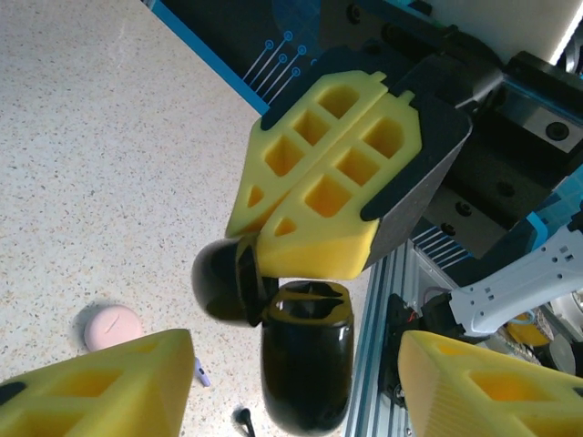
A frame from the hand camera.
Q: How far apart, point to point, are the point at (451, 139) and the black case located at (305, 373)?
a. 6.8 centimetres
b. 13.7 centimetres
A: a
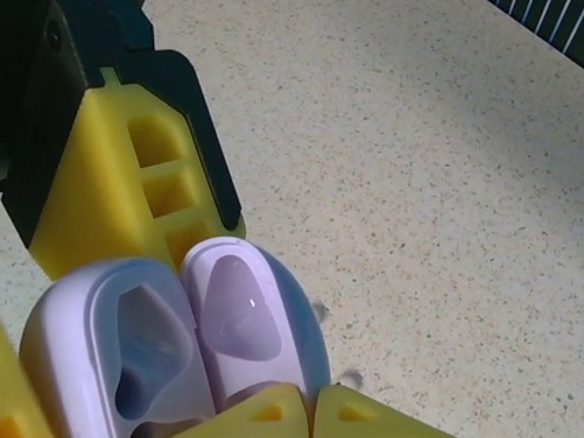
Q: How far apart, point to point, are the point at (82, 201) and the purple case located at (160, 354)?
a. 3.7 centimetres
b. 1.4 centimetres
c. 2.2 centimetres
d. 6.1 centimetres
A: a
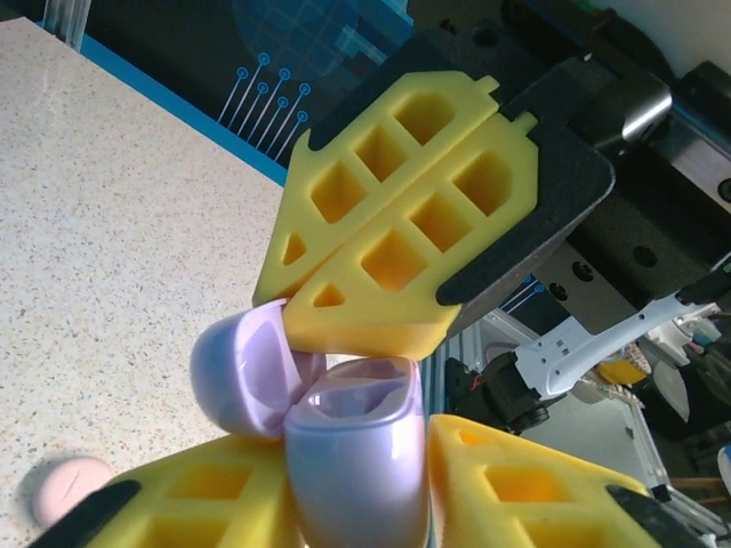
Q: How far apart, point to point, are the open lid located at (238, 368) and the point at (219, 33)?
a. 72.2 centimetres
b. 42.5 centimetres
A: a
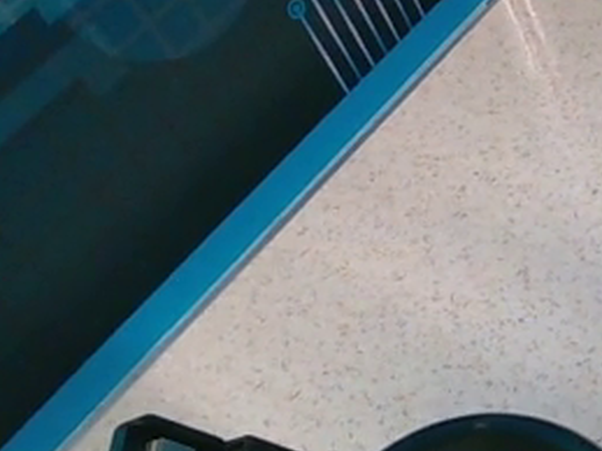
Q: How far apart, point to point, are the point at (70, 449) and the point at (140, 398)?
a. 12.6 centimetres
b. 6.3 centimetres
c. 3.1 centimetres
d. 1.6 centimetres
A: b
